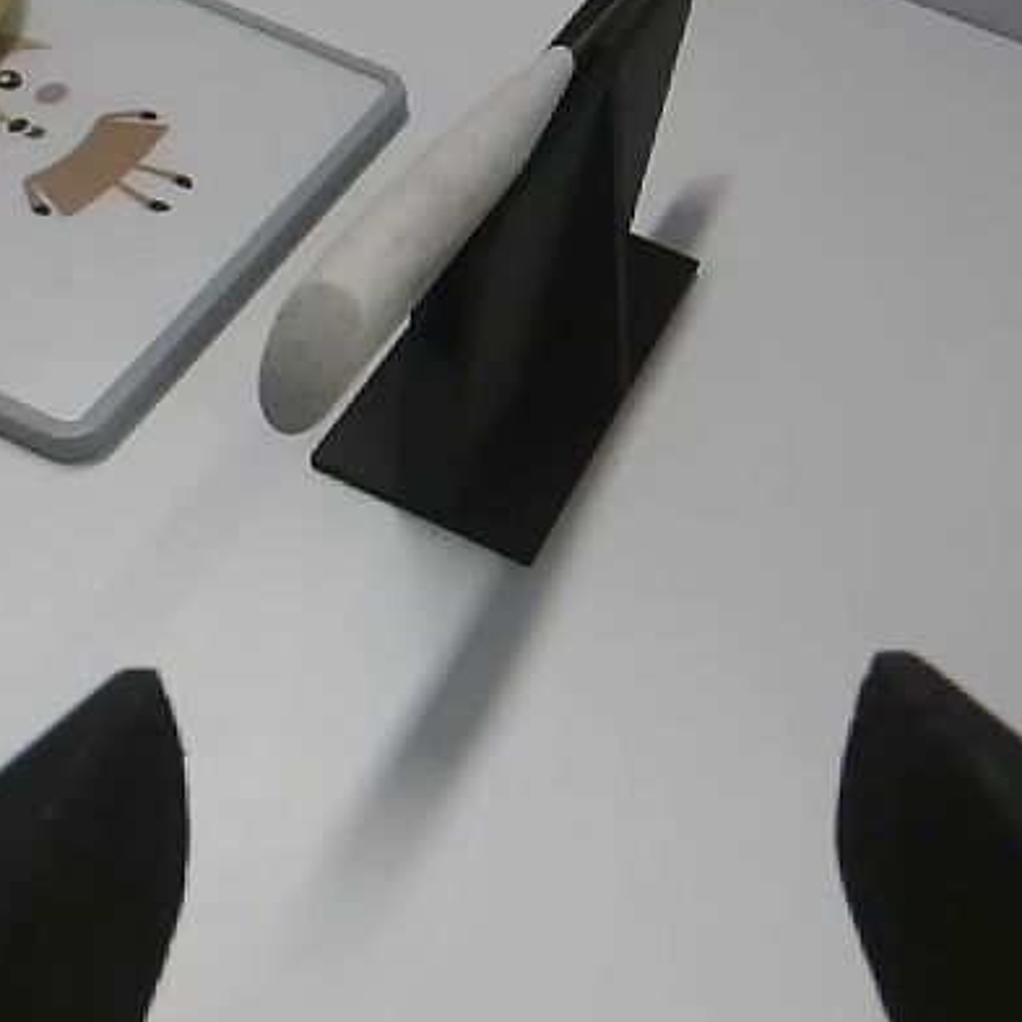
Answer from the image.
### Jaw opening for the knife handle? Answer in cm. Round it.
2 centimeters

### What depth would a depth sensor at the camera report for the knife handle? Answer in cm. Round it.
26 centimeters

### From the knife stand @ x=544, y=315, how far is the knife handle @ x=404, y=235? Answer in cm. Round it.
14 centimeters

